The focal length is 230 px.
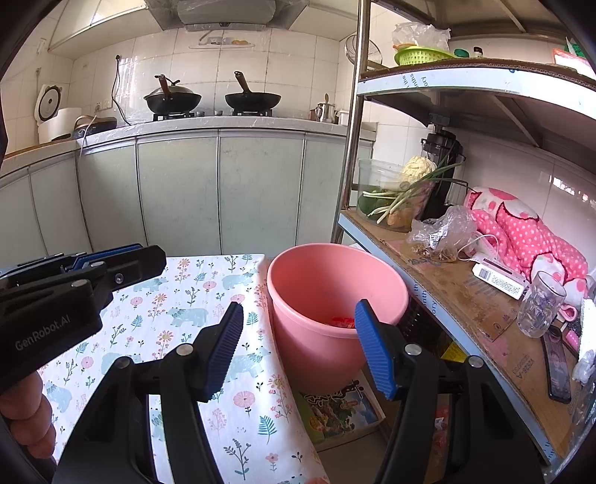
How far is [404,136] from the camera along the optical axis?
0.87 metres

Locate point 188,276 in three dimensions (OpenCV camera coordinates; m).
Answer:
(-0.198, 0.054, 0.374)

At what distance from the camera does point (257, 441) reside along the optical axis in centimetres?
15.6

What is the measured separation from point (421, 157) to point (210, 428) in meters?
0.65

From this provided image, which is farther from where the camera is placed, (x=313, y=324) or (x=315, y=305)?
(x=315, y=305)

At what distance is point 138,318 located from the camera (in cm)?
27.0

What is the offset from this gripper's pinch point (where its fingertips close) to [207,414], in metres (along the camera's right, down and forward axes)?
(-0.095, 0.136, 0.044)

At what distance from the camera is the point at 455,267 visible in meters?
0.40

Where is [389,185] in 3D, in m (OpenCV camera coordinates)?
(0.219, -0.147, 0.516)

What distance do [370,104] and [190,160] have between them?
3.219ft

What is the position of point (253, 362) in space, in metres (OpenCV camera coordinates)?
(-0.054, 0.137, 0.243)

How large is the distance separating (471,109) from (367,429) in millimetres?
855

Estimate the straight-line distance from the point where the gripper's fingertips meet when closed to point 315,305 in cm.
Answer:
35.1

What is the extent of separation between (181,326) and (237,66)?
1590 mm

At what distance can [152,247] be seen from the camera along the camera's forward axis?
0.12 m

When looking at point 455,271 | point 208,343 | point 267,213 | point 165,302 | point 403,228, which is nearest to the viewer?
point 208,343

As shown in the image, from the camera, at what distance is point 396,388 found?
6.2 centimetres

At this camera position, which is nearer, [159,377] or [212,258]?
[159,377]

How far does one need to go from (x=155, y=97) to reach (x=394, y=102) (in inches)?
43.31

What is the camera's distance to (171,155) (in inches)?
33.38

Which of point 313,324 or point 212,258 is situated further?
point 212,258

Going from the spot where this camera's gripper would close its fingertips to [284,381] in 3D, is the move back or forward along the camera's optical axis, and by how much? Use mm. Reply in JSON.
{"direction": "forward", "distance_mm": 96}

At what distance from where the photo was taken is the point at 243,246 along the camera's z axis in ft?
3.83

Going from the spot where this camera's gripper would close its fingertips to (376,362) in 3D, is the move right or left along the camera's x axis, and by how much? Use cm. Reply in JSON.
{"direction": "right", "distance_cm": 3.1}

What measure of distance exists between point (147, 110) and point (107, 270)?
5.533 feet

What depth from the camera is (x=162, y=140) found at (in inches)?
31.55

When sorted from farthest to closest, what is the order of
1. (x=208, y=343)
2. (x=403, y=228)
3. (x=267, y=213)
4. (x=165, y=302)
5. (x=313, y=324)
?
(x=267, y=213) > (x=403, y=228) > (x=165, y=302) > (x=313, y=324) > (x=208, y=343)
